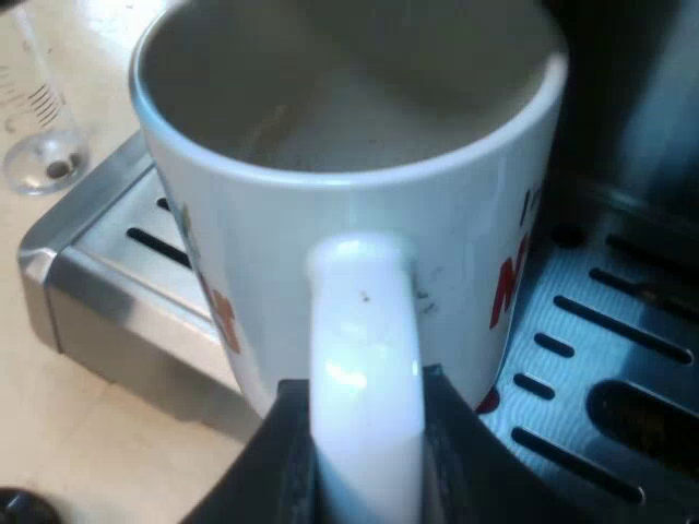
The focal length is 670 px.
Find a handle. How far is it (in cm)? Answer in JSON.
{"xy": [367, 409], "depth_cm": 9.0}
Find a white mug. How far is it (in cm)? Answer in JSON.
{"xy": [353, 147], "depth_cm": 18.4}
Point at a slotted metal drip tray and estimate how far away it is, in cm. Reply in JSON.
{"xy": [597, 384], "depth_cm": 19.3}
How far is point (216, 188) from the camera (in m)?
0.12
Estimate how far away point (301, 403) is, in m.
0.09
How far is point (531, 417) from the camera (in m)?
0.19
